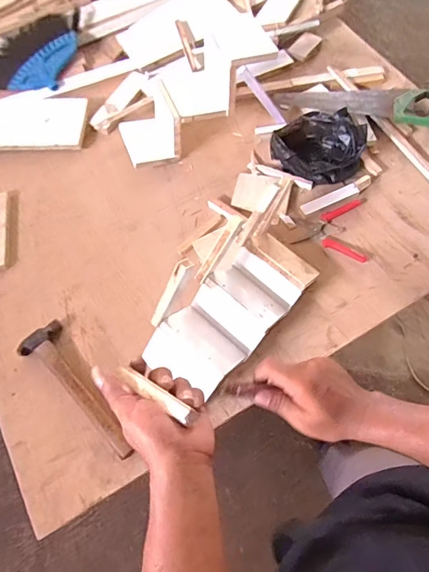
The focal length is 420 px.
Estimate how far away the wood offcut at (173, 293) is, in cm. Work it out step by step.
Opposite edges: (188, 259), (154, 327)
Actual span ~ 13.0 cm
Span in pixels = sqrt((188 - 154)**2 + (327 - 259)**2) = 76 px
Distance from the camera = focal length * actual span / span in pixels = 420 * 13.0 / 76 = 71.8 cm
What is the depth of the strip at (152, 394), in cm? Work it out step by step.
Opposite edges: (117, 370), (194, 420)
Actual span ~ 9.6 cm
Span in pixels = sqrt((194 - 117)**2 + (420 - 370)**2) = 92 px
Distance from the camera = focal length * actual span / span in pixels = 420 * 9.6 / 92 = 43.8 cm
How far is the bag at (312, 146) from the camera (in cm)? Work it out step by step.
Opposite edges: (269, 145), (367, 145)
Actual span ~ 22.5 cm
Span in pixels = 367 - 269 = 98 px
Distance from the camera = focal length * actual span / span in pixels = 420 * 22.5 / 98 = 96.4 cm
